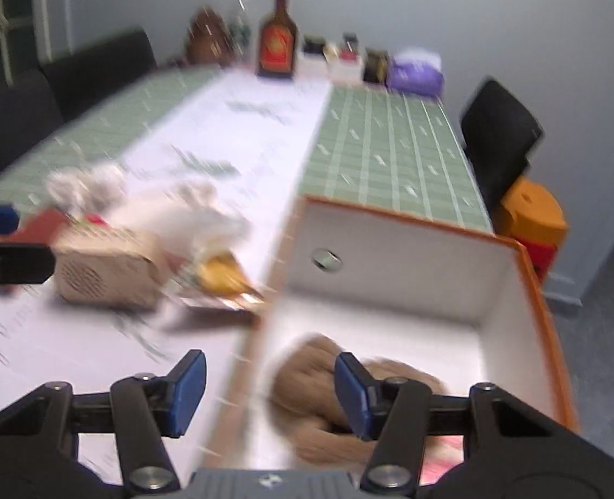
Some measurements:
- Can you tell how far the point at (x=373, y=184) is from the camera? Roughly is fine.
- about 62 cm
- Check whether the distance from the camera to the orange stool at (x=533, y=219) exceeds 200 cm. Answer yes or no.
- no
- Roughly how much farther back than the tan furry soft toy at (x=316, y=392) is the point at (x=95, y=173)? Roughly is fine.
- about 21 cm
